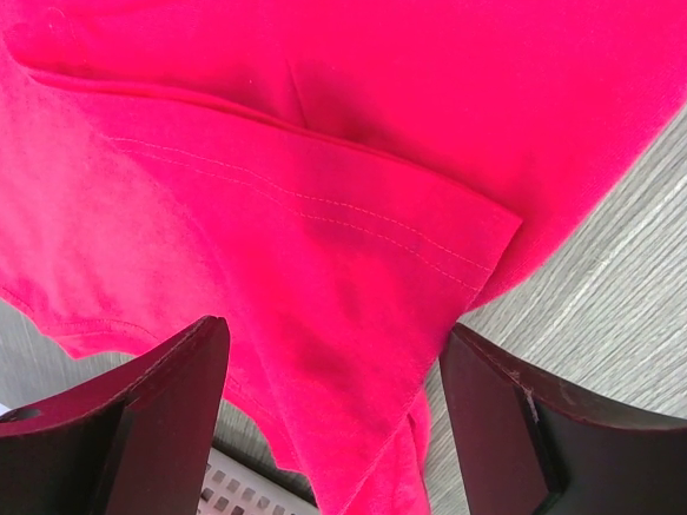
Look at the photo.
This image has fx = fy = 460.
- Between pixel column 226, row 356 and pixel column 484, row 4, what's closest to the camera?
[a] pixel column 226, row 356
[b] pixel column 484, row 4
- b
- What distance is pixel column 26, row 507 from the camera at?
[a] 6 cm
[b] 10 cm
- a
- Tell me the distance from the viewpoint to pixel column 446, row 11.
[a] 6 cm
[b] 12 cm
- b
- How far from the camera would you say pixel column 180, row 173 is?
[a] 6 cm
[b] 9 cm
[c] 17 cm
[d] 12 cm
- c
